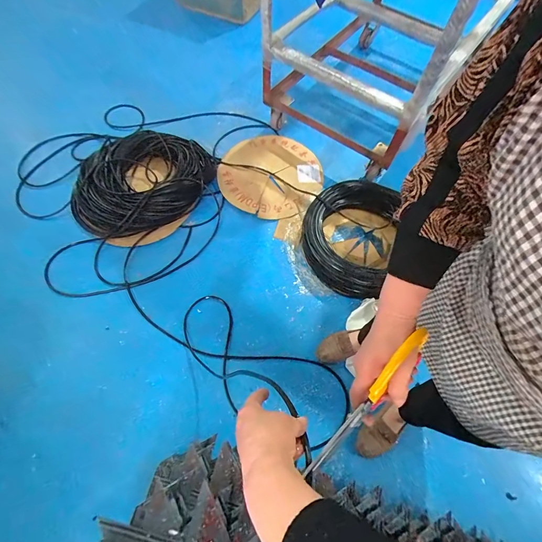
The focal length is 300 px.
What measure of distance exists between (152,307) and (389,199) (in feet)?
3.268

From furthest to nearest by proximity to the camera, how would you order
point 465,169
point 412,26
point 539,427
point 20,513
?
1. point 412,26
2. point 20,513
3. point 539,427
4. point 465,169

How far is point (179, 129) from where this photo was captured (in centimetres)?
137.3

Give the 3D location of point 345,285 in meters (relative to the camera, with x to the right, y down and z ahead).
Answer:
(0.269, 0.052, 1.084)

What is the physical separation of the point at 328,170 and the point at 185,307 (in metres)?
0.854

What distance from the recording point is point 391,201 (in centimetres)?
119.8

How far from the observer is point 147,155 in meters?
1.300

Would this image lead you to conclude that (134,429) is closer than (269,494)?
No

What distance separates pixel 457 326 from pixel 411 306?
0.834 feet

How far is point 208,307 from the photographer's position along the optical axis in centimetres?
108.5

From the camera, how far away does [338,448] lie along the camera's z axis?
0.900 metres

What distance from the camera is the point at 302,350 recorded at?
1.040m

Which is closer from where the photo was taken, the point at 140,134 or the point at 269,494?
the point at 269,494

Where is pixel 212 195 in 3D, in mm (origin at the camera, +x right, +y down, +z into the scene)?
(-250, -324, 1280)

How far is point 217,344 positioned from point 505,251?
0.927 m

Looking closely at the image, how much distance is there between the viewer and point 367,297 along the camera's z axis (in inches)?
42.81

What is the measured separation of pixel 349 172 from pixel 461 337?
3.180ft

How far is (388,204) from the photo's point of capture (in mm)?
1206

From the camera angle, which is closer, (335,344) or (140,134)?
(335,344)

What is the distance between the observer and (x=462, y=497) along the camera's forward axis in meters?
0.871

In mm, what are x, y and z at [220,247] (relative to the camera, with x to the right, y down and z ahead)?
(-202, -94, 1207)

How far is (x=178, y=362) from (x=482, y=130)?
3.257 feet

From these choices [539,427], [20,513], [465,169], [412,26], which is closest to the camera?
[465,169]
